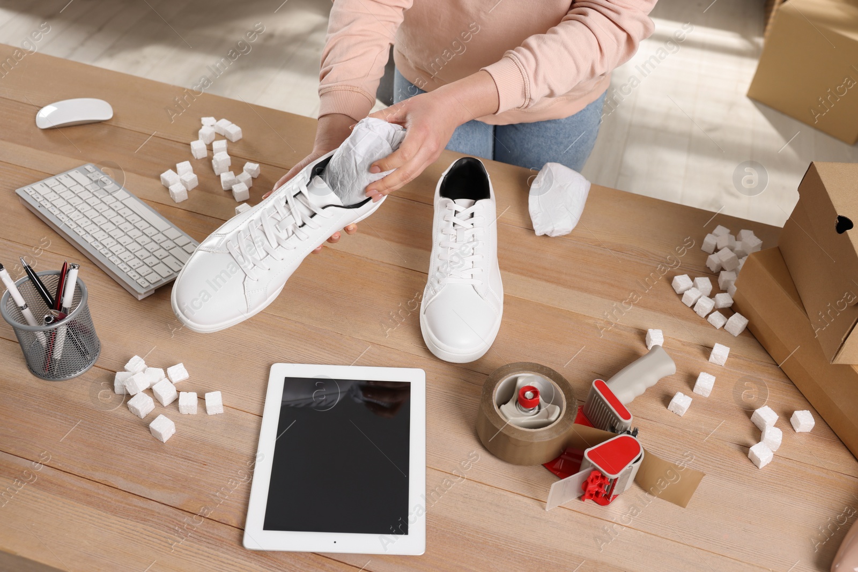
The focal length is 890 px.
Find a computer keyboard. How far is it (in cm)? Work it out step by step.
Pixel: (111, 227)
Edges: (34, 183), (178, 270)
Size in pixels = √((178 - 34)² + (270 - 183)²) = 168 px
True size ≈ 23.2 cm
Depth = focal length · true size / size in pixels = 890 · 23.2 / 168 = 122.9 cm
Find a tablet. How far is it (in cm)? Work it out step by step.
Pixel: (340, 461)
Edges: (314, 550), (367, 367)
Size in pixels = √((367 - 314)² + (550 - 367)²) = 191 px
True size ≈ 21.7 cm
Depth = focal length · true size / size in pixels = 890 · 21.7 / 191 = 101.1 cm
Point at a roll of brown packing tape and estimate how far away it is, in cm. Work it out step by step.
Pixel: (564, 432)
Edges: (480, 396), (695, 489)
Size in pixels = √((695 - 480)² + (489 - 396)²) = 234 px
True size ≈ 26.2 cm
Depth = focal length · true size / size in pixels = 890 · 26.2 / 234 = 99.6 cm
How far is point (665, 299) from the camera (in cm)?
121.1
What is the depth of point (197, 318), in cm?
108.6
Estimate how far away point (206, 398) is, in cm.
103.9
